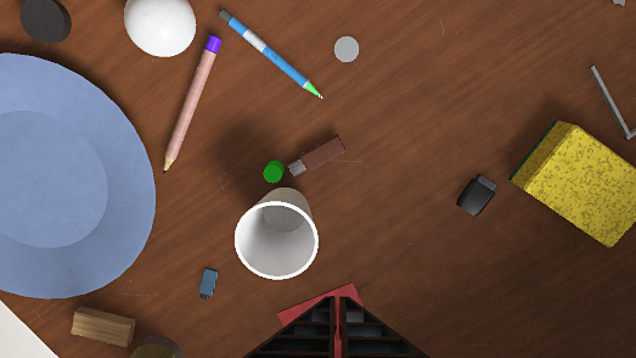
Q1. At what distance from the camera does the pen near (266, 51) appear? Use a full sentence.
A1. The pen near (266, 51) sits 0.403 m from the camera.

Q2. I want the one farther from the camera, the cup near (277, 235) or the ball near (159, 20). Use a full sentence.
A2. In terms of distance to the camera, between the cup near (277, 235) and the ball near (159, 20) the larger belongs to the cup.

Q3. What distance is the marker near (191, 100) from the camera at? Use a full sentence.
A3. From the lens, the marker near (191, 100) is about 0.413 m away.

Q4. Estimate the camera's range to the coin near (345, 49). Use a full sentence.
A4. The z-distance from the camera to the coin near (345, 49) is 0.408 m.

